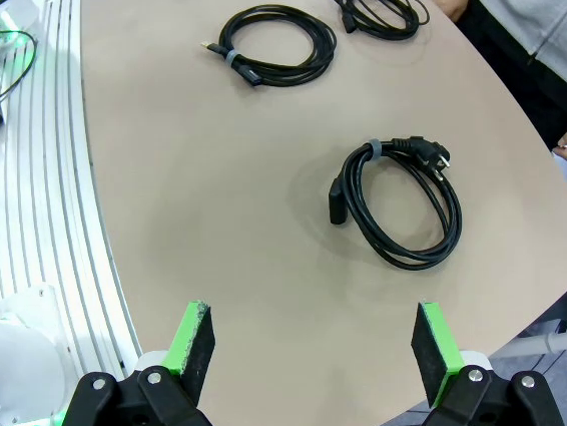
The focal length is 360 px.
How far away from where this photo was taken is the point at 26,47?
2.095 ft

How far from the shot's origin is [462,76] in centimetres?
47.8

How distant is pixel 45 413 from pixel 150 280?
28.0 centimetres

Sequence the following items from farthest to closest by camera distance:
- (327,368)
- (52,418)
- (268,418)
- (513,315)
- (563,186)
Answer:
(563,186) → (52,418) → (513,315) → (327,368) → (268,418)

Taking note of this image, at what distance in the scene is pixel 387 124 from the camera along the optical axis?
426 millimetres

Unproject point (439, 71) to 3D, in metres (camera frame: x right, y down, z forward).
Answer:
(0.228, -0.211, 0.475)

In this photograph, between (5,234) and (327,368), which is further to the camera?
(5,234)

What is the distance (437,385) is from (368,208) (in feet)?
0.846

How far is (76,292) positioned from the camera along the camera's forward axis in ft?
1.509

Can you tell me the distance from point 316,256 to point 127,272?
189 mm

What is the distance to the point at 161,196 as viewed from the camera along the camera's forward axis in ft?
1.207

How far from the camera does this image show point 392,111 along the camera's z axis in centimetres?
43.5

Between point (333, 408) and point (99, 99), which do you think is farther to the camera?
point (99, 99)

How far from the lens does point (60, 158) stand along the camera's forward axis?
0.538 m

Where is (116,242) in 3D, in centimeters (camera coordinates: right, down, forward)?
(-17.1, 2.9, 34.6)

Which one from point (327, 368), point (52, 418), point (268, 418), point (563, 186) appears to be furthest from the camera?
point (563, 186)

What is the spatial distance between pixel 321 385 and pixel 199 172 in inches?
9.76

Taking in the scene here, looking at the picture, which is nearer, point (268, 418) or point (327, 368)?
point (268, 418)

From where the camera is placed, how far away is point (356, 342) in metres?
0.328

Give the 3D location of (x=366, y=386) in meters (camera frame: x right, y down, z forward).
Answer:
(0.078, 0.165, 0.313)

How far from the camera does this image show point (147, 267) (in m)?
0.339

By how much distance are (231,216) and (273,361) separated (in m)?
0.149

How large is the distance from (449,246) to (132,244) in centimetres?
32.5
